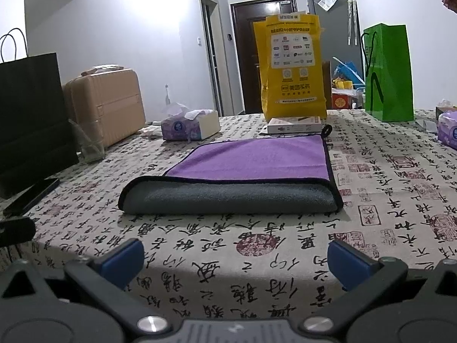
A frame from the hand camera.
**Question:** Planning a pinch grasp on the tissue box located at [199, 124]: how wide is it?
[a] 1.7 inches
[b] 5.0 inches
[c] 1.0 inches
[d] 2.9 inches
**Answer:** d

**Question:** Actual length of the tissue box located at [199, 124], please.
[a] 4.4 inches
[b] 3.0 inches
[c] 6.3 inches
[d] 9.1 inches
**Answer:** c

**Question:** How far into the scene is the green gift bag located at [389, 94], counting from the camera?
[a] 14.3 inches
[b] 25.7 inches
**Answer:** b

